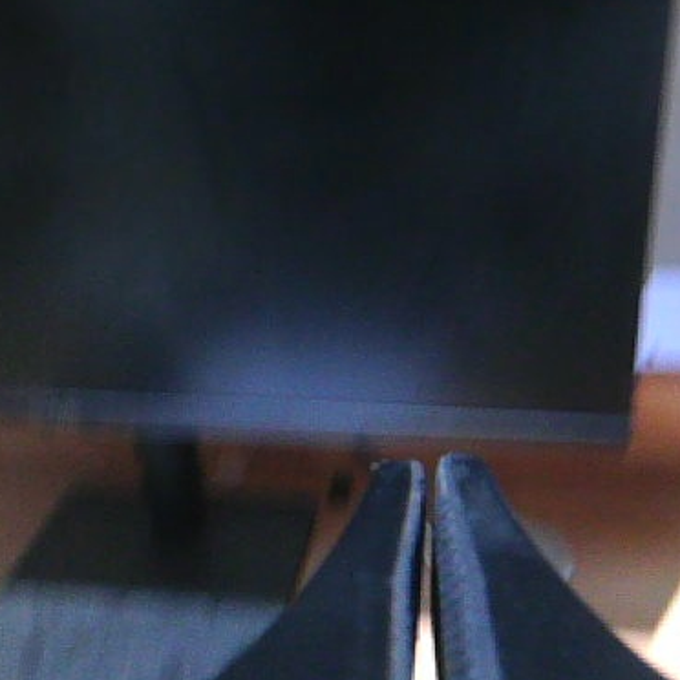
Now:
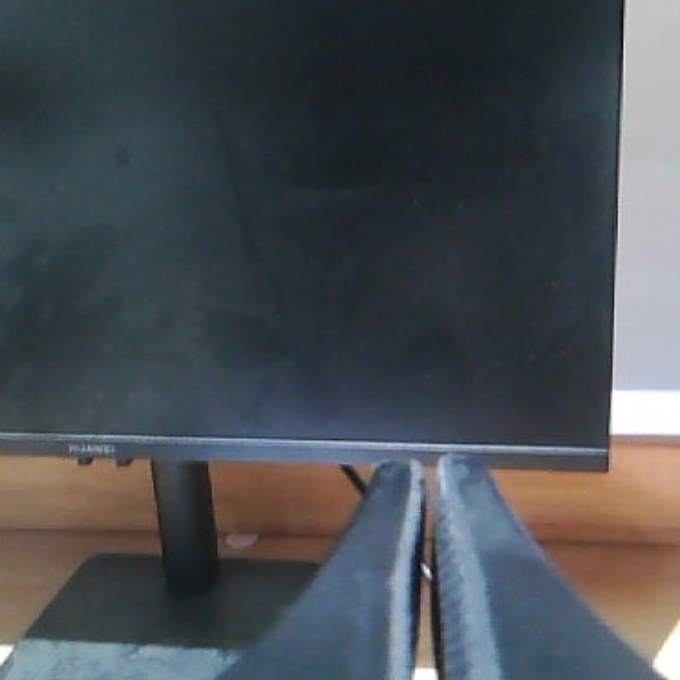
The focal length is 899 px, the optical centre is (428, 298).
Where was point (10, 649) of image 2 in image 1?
out of view
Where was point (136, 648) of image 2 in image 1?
[122, 597]
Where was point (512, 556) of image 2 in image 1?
on the gripper
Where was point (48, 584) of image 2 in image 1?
[29, 519]
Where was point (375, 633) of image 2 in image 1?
on the gripper
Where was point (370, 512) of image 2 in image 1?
on the gripper
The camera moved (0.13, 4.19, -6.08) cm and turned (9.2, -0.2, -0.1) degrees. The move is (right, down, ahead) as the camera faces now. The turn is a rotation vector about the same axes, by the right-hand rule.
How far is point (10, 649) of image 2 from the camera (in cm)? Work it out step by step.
In image 1: out of view, so can't triangulate
Depth by eye ≈ 56.3 cm
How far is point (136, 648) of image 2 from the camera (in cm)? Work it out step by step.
In image 1: (122, 597)
Lens distortion: small
Without the rotation = (122, 597) rotated by (-9.2, 0.2, 0.1) degrees = (103, 767)
Disparity in y = 767 − 648 = 119 px
Pixels from centre = 767 − 298 = 469 px
Depth = (focal length × move down − pixels from centre × move ahead) / disparity = (899 × 4.19 − 469 × (-6.08)) / 119 = (3766.81 − (-2851.52)) / 119 = 6618.33 / 119 = 55.6 cm
